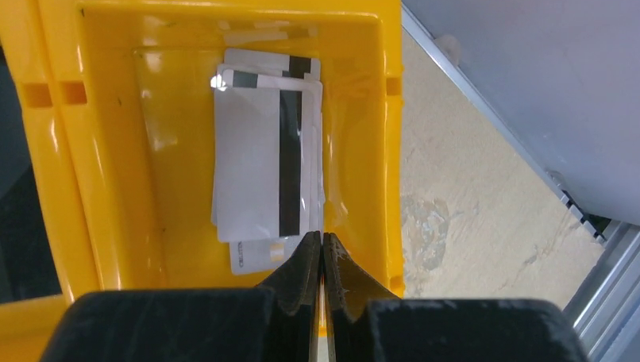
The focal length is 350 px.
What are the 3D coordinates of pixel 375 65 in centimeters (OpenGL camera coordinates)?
(2.3, 4.9, -14.6)

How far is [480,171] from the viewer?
262mm

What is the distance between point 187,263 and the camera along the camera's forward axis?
0.200 metres

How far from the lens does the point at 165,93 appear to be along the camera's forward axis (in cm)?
18.1

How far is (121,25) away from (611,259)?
1.445 ft

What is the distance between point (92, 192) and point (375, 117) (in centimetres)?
11.1

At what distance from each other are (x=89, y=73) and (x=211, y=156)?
88mm

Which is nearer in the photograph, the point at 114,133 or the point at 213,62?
the point at 114,133

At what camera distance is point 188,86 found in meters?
0.184

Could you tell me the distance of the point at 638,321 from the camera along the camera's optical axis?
36.2 centimetres

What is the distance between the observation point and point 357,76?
164 millimetres

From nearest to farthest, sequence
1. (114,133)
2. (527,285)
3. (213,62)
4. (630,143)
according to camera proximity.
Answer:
(114,133) < (213,62) < (630,143) < (527,285)

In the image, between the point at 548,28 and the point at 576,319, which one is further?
the point at 576,319

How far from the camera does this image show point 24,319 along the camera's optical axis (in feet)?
0.588

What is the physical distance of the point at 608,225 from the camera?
13.40 inches

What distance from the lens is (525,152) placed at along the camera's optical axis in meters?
0.291

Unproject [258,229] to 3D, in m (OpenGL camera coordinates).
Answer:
(-0.036, -0.029, -0.203)

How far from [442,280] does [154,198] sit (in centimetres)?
21.7

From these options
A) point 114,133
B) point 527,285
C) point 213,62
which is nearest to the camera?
point 114,133

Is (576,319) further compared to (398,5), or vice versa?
(576,319)

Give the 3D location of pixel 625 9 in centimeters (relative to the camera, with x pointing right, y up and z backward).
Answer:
(14.5, 8.2, -16.0)

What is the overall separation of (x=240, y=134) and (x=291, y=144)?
29 mm

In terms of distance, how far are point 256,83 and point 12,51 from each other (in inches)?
4.13
